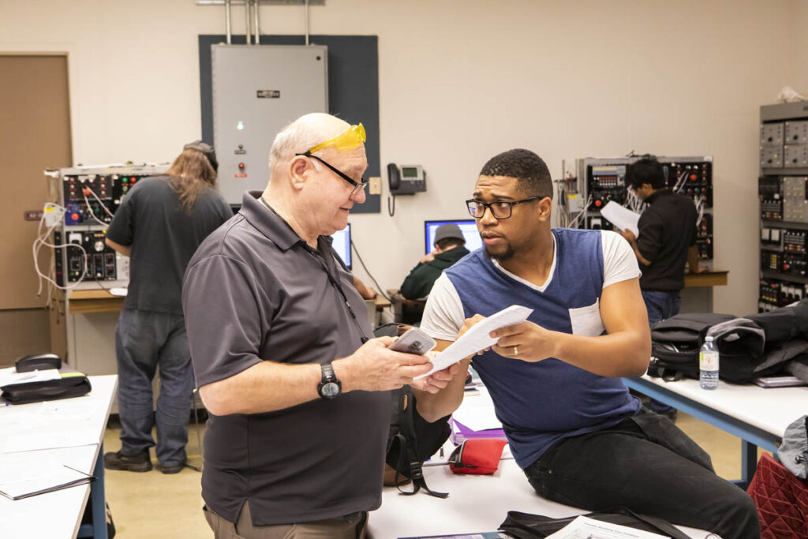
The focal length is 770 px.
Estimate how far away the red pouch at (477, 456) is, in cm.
244.7
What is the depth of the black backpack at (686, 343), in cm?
309.0
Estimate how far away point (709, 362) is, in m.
2.900
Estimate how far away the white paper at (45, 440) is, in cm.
250.6
